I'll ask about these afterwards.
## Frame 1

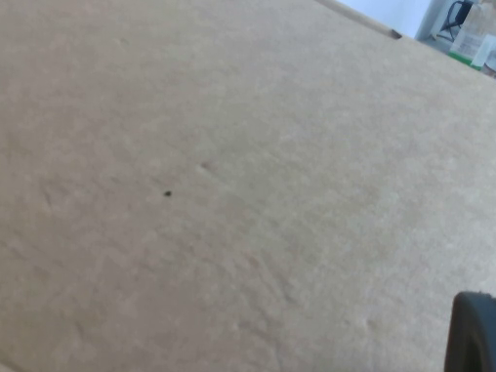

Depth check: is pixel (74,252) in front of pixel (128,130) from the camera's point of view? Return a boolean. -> True
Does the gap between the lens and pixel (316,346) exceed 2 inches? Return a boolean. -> True
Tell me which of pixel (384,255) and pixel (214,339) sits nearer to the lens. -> Pixel (214,339)
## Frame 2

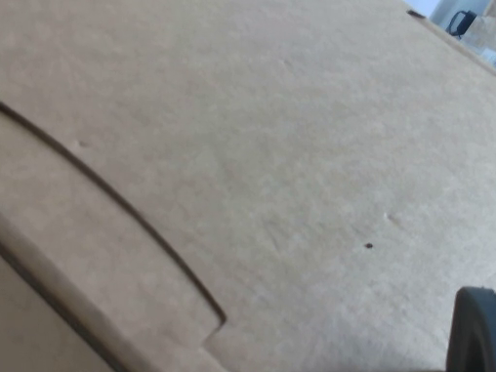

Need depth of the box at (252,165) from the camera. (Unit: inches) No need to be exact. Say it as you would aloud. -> Six inches
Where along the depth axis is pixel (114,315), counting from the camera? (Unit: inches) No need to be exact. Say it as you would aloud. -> Four inches
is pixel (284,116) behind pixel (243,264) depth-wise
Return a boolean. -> True
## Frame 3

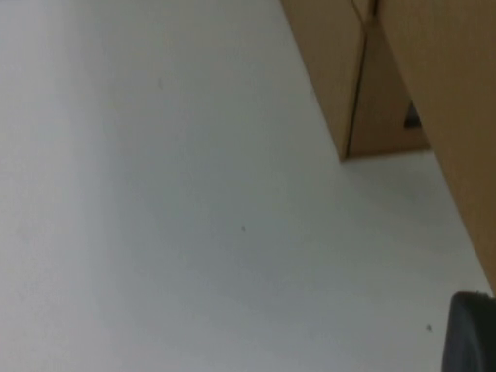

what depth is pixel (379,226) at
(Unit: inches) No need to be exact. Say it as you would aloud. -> Seventeen inches
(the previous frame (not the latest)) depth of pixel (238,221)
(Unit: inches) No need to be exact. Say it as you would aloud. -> Five inches
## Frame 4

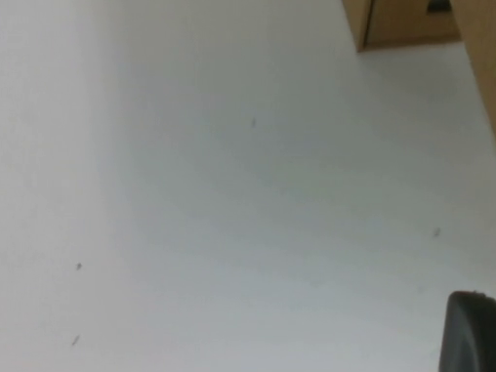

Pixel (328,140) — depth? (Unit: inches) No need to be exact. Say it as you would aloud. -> Sixteen inches
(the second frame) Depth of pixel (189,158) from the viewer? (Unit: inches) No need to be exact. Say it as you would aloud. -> Six inches
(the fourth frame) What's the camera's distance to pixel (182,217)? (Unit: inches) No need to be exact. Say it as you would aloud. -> Fifteen inches
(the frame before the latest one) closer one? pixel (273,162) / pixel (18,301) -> Pixel (18,301)
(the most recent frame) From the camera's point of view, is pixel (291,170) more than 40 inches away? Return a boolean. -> False
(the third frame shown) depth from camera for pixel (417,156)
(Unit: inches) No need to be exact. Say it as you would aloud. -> Eighteen inches
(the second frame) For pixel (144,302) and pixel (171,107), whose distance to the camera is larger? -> Pixel (171,107)
